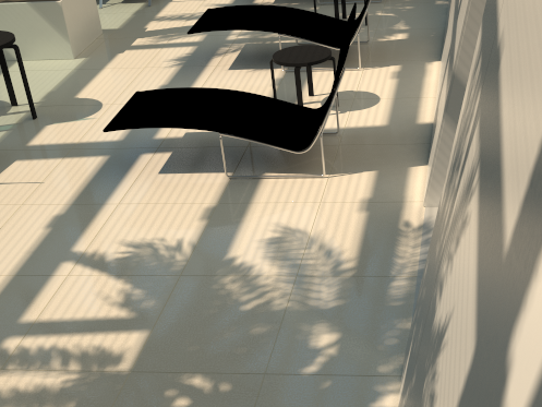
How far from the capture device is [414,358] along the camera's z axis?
14.6ft

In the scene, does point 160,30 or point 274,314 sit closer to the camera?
point 274,314

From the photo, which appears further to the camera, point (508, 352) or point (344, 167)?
point (344, 167)

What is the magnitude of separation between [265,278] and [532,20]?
422cm

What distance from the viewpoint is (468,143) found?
3.83m

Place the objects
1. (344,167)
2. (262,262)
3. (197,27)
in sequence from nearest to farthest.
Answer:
(262,262)
(344,167)
(197,27)

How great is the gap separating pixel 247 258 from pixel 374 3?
21.6ft

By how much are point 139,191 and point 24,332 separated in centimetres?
209

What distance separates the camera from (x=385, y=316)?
5.91m

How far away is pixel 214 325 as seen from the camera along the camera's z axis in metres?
6.04

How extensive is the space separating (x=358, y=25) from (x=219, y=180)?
9.42 ft

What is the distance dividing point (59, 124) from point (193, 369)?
15.2ft

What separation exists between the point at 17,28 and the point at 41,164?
3.29 metres

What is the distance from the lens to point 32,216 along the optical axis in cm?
780

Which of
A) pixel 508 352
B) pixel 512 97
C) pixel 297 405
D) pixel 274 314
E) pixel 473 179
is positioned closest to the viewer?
pixel 508 352

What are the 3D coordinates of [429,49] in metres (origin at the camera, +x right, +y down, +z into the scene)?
(1.74, -1.66, 10.65)

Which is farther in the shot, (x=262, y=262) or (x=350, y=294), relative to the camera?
(x=262, y=262)

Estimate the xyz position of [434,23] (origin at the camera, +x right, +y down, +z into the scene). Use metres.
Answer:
(1.94, -2.09, 11.51)

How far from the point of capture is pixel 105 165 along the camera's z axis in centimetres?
860

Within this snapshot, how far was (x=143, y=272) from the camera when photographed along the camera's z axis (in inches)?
267

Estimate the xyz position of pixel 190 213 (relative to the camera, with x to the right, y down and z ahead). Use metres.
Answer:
(-0.62, 0.09, 7.56)

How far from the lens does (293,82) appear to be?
10.1 meters

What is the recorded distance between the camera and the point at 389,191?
755 cm
